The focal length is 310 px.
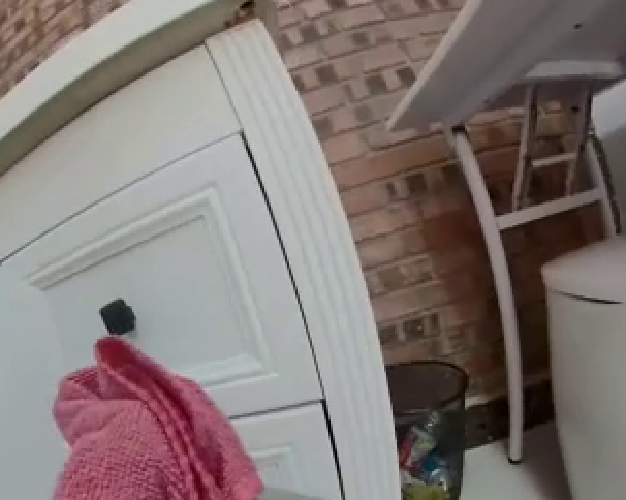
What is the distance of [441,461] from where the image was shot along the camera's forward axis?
651 mm

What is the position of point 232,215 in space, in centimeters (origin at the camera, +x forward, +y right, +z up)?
(24.2, -6.0, 2.8)

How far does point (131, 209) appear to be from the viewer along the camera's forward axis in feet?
0.781

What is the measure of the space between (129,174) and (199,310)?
0.134 metres

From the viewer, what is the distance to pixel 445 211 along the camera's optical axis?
0.738 m

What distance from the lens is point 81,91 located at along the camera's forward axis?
0.219 meters

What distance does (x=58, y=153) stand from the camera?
0.237 m

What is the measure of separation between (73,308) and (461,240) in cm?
75.4

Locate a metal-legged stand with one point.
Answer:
(548, 203)

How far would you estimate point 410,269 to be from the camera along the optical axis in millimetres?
729

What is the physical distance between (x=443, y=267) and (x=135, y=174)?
2.182 feet

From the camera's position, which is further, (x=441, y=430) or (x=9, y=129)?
(x=441, y=430)

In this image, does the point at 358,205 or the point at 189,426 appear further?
the point at 358,205

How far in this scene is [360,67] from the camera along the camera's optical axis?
2.450 ft

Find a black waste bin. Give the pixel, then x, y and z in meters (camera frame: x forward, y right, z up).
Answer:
(428, 430), at (0.658, 0.288, -0.385)

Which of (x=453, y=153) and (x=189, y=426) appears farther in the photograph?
(x=453, y=153)

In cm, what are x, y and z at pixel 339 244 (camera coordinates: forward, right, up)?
(24.5, 2.0, 0.4)

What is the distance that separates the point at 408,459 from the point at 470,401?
0.685 feet

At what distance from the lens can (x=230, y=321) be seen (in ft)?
0.792
